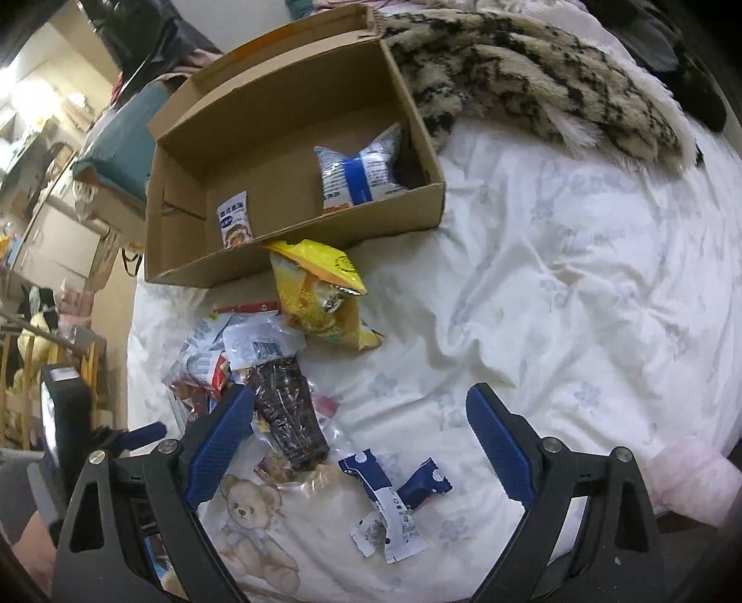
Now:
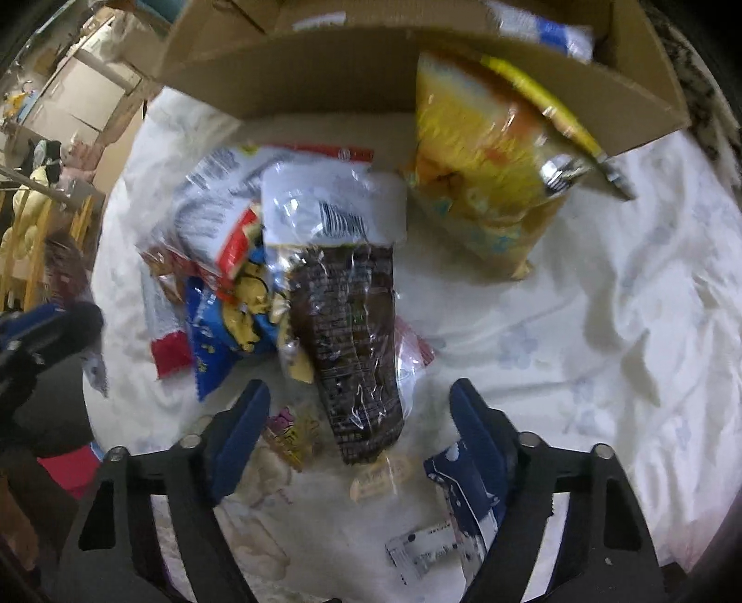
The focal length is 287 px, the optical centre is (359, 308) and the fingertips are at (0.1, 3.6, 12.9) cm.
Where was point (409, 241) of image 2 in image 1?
[309, 347]
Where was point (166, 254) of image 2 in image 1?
[184, 386]
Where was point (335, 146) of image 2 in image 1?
[258, 303]
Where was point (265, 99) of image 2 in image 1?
[214, 279]
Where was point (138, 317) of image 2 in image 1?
[173, 428]
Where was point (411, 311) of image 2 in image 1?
[319, 384]
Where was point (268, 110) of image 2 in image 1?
[220, 281]
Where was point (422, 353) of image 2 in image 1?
[328, 406]
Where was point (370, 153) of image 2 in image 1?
[276, 303]
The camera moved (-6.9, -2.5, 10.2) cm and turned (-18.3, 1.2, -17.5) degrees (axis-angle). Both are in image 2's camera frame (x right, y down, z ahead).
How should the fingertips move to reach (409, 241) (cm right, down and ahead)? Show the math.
Same point in image 1: (309, 347)
Lens distortion: small
Without the rotation = (309, 347) rotated by (18.3, -1.2, 17.5) degrees = (307, 238)
Disparity in x = 307 − 409 = -102 px
Pixels from centre = 307 − 359 = -52 px
Depth = (focal length × move right − pixels from centre × move ahead) / disparity = (287 × (-6.9) − (-52) × 10.2) / (-102) = (-1980.3 − (-530.4)) / (-102) = -1449.9 / (-102) = 14.2 cm
Right of the camera = (x − centre x) × depth / focal length = (409 − 359) × 14.2 / 287 = 2.5 cm
Down from the camera = (y − centre y) × depth / focal length = (241 − 308) × 14.2 / 287 = -3.3 cm
Offset = (right, down, depth) − fingertips = (2.5, -3.3, 14.2) − (0.1, 3.6, 12.9) = (2.4, -6.9, 1.3) cm
Would the fingertips close on that exact spot? no
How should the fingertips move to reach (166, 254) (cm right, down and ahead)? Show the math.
Same point in image 1: (184, 386)
Lens distortion: too large to triangulate
Estimated depth ≈ 13.5 cm
Right of the camera ≈ -11.1 cm
Down from the camera ≈ -3.1 cm
Offset = (right, down, depth) − fingertips = (-11.1, -3.1, 13.5) − (0.1, 3.6, 12.9) = (-11.2, -6.7, 0.6) cm
Would the fingertips close on that exact spot? no
